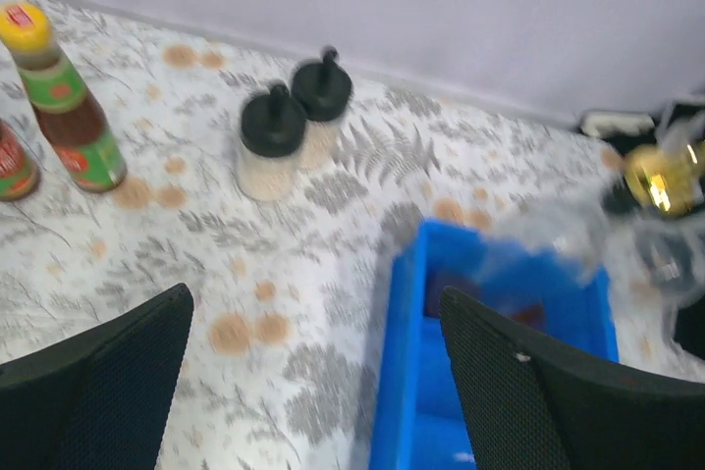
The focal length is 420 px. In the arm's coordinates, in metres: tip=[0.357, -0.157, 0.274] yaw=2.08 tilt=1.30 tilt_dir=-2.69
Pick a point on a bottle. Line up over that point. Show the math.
Bottle: at (71, 117)
Going straight down, the gripper lands at: (264, 376)
Offset right in the picture ≈ -0.172 m
Offset up in the picture ≈ 0.182 m
Picture right, in the arm's axes = (cos(yaw), sin(yaw)) = (cos(2.08), sin(2.08)) = (-0.487, 0.873)
Picture up, in the arm's axes = (-sin(yaw), cos(yaw)) = (-0.873, -0.487)
Move = offset right · picture right + offset up · picture up = -0.172 · (-0.487, 0.873) + 0.182 · (-0.873, -0.487) = (-0.075, -0.239) m
Goal = tip + move = (0.357, -0.157) + (-0.075, -0.239) = (0.282, -0.396) m
Distance to move = √((-0.075)² + (-0.239)²) = 0.250 m
Lined up before the move (within 0.02 m)? 0.250 ≥ 0.02, so no
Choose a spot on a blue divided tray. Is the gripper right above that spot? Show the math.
Blue divided tray: at (447, 252)
Going straight down, the gripper lands at: (264, 376)
Offset right in the picture ≈ 0.170 m
Offset up in the picture ≈ 0.116 m
Picture right, in the arm's axes = (cos(yaw), sin(yaw)) = (cos(2.08), sin(2.08)) = (-0.487, 0.873)
Picture up, in the arm's axes = (-sin(yaw), cos(yaw)) = (-0.873, -0.487)
Move = offset right · picture right + offset up · picture up = 0.170 · (-0.487, 0.873) + 0.116 · (-0.873, -0.487) = (-0.184, 0.092) m
Goal = tip + move = (0.357, -0.157) + (-0.184, 0.092) = (0.173, -0.065) m
Distance to move = √((-0.184)² + 0.092²) = 0.206 m
Lined up (within 0.02 m)? 0.206 ≥ 0.02, so no
